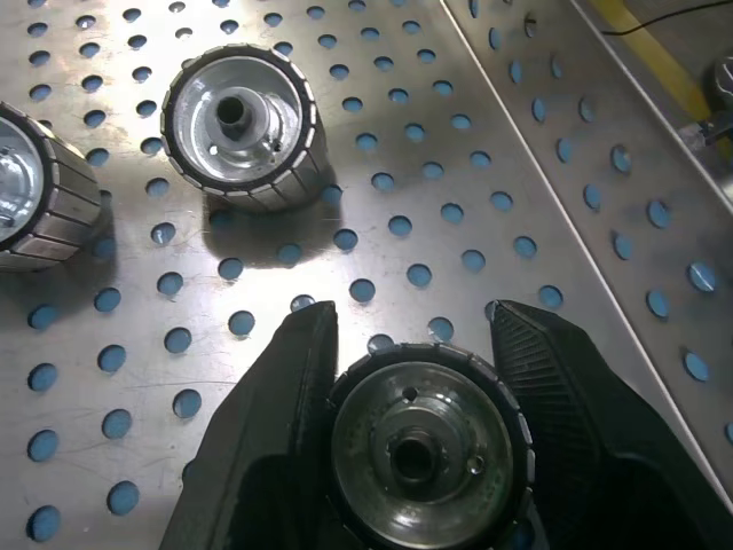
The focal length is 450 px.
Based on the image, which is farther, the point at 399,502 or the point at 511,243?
the point at 511,243

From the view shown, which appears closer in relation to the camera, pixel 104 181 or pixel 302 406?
pixel 302 406

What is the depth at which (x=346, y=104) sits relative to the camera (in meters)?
0.146

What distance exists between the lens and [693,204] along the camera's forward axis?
12.0cm

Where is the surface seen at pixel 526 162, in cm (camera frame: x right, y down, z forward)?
(4.9, -3.5, 13.6)

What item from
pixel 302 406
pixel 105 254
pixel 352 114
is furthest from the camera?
pixel 352 114

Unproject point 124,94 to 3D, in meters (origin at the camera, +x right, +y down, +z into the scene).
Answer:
(-0.079, -0.059, 0.143)

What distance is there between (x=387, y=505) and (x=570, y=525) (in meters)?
0.029

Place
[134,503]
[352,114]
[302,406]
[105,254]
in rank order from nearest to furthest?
[302,406] → [134,503] → [105,254] → [352,114]

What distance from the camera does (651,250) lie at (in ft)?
0.396

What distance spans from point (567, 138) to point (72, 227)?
0.464 ft

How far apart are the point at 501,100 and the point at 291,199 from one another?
79 mm

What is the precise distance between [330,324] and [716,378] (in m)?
0.097

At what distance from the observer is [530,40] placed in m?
0.144

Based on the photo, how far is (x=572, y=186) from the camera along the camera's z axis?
0.131m

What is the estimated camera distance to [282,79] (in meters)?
0.114

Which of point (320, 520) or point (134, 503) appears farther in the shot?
point (134, 503)

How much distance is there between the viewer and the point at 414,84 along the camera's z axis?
14.7cm

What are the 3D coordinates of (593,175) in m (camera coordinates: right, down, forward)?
(0.067, -0.030, 0.130)

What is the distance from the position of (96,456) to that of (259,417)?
64mm

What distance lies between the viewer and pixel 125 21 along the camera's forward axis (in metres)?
0.154

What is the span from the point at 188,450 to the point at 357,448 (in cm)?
4.7

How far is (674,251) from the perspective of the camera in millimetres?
119
